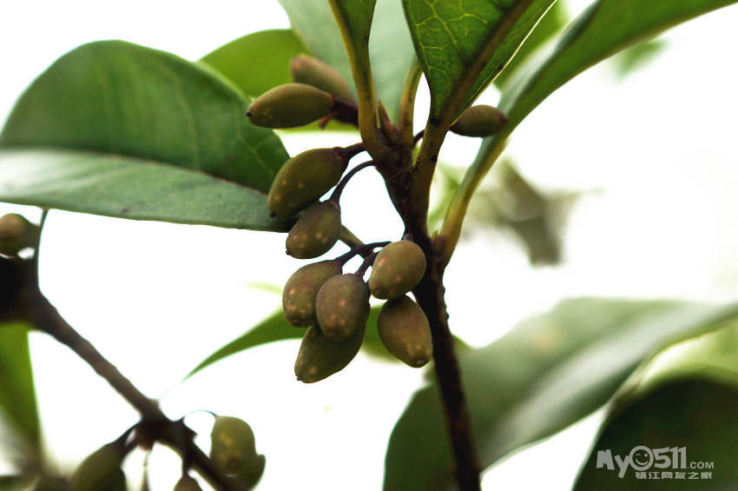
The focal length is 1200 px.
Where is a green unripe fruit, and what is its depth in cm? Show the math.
Location: (290, 106)
Edges: (246, 113), (332, 100)
Span in the image = √((332 − 246)² + (113 − 100)²) = 87 px
Actual span ≈ 1.4 cm
Depth = focal length × actual span ÷ span in the image = 1200 × 1.4 ÷ 87 = 19.3 cm
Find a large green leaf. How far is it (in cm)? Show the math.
Location: (287, 331)
Edges: (188, 374), (376, 329)
Span in the image = √((376 − 188)² + (374 − 329)²) = 193 px
Actual span ≈ 4.1 cm
Depth = focal length × actual span ÷ span in the image = 1200 × 4.1 ÷ 193 = 25.5 cm
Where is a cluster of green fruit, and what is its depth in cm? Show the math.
Location: (325, 228)
Edges: (312, 58), (356, 353)
Span in the image = √((356 − 312)² + (353 − 58)²) = 298 px
Actual span ≈ 4.6 cm
Depth = focal length × actual span ÷ span in the image = 1200 × 4.6 ÷ 298 = 18.5 cm
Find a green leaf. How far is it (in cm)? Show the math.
Location: (257, 60)
Edges: (201, 61), (306, 48)
Span in the image = √((306 − 201)² + (61 − 48)²) = 106 px
Actual span ≈ 2.4 cm
Depth = focal length × actual span ÷ span in the image = 1200 × 2.4 ÷ 106 = 27.2 cm
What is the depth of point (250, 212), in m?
0.195
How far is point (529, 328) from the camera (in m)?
0.265
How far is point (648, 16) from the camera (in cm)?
19.4
